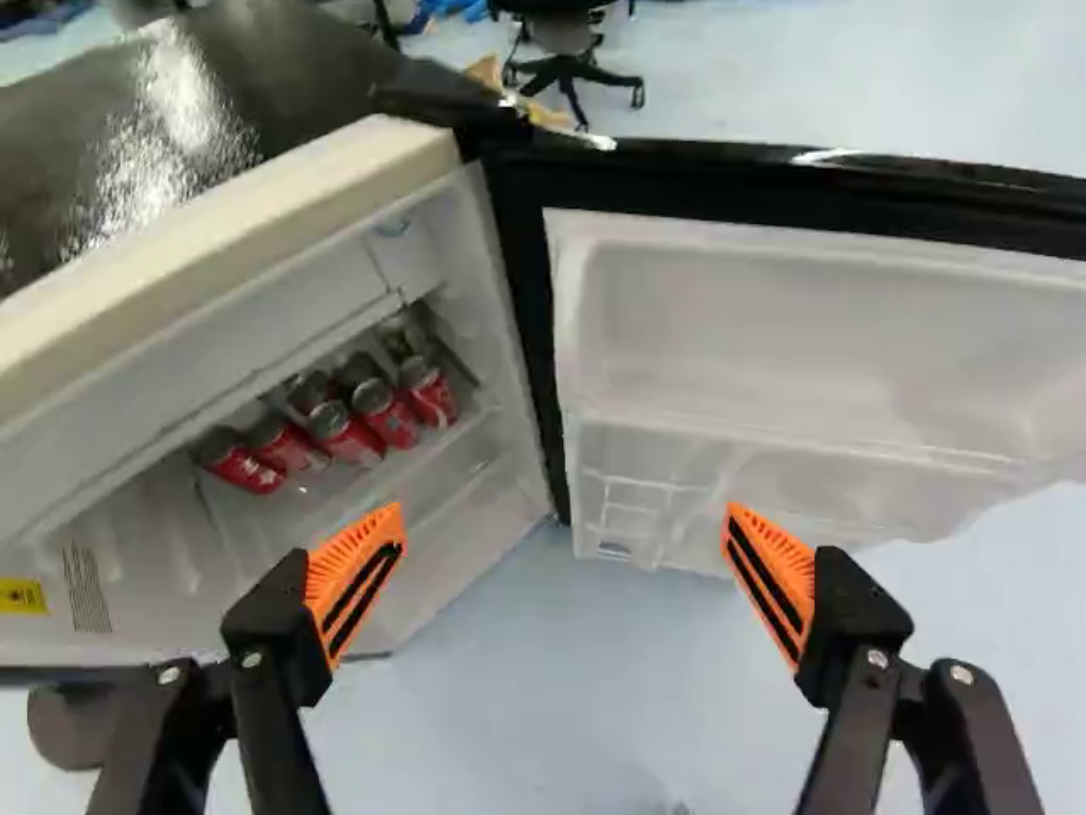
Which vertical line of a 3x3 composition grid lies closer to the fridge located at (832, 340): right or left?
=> right
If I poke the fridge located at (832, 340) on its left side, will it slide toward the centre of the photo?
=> no
